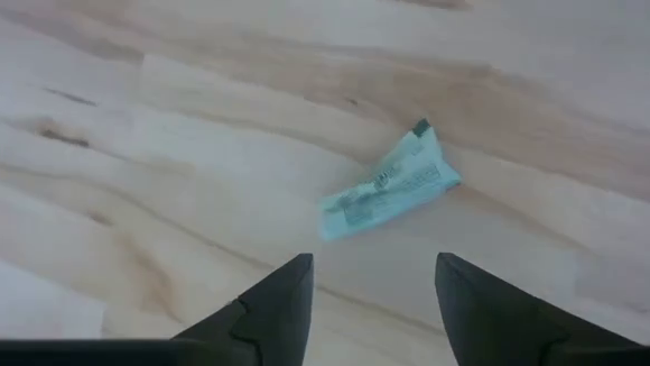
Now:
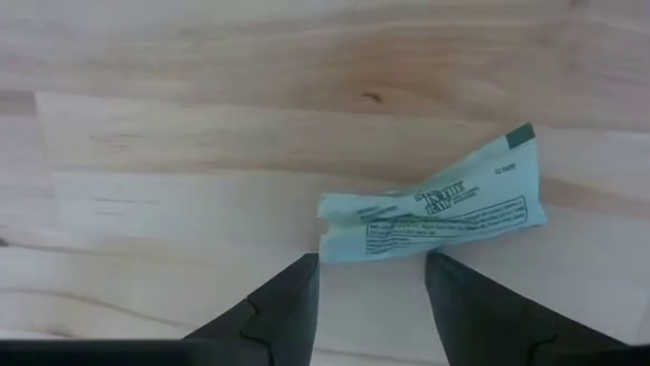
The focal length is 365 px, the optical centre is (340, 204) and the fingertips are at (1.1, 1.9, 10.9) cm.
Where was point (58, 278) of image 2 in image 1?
[115, 178]
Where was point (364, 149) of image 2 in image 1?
[341, 132]
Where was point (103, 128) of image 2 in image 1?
[182, 84]
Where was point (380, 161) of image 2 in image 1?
[349, 141]
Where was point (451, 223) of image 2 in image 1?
[394, 193]
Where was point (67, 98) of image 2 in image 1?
[165, 61]
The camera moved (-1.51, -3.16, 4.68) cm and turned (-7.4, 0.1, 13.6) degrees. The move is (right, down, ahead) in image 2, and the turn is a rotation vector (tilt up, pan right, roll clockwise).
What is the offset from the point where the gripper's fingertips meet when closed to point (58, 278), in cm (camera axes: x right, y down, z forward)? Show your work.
Match in image 1: (115, 178)
Lens distortion: small
Without the rotation = (115, 178) rotated by (7.4, -0.1, -13.6) degrees = (107, 185)
Disparity in y = 185 − 278 = -93 px
Pixels from centre = 185 − 204 = -19 px
Depth = (focal length × move down − pixels from centre × move ahead) / disparity = (365 × (-3.16) − (-19) × 4.68) / (-93) = (-1153.4 − (-88.92)) / (-93) = -1064.48 / (-93) = 11.4 cm
Right of the camera = (x − centre x) × depth / focal length = (58 − 340) × 11.4 / 365 = -8.8 cm
Down from the camera = (y − centre y) × depth / focal length = (278 − 204) × 11.4 / 365 = 2.3 cm
From the fingertips = (right, down, depth) − fingertips = (-8.8, 2.3, 11.4) − (1.1, 1.9, 10.9) = (-9.9, 0.4, 0.5) cm
Between the fingers? no
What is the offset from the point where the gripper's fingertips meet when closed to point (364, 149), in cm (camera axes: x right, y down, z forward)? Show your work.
Match in image 1: (341, 132)
Lens distortion: small
Without the rotation = (341, 132) rotated by (7.4, -0.1, -13.6) degrees = (317, 84)
Disparity in y = 84 − 149 = -65 px
Pixels from centre = 84 − 204 = -120 px
Depth = (focal length × move down − pixels from centre × move ahead) / disparity = (365 × (-3.16) − (-120) × 4.68) / (-65) = (-1153.4 − (-561.6)) / (-65) = -591.8 / (-65) = 9.1 cm
Right of the camera = (x − centre x) × depth / focal length = (364 − 340) × 9.1 / 365 = 0.6 cm
Down from the camera = (y − centre y) × depth / focal length = (149 − 204) × 9.1 / 365 = -1.4 cm
From the fingertips = (right, down, depth) − fingertips = (0.6, -1.4, 9.1) − (1.1, 1.9, 10.9) = (-0.5, -3.3, -1.8) cm
Between the fingers? no
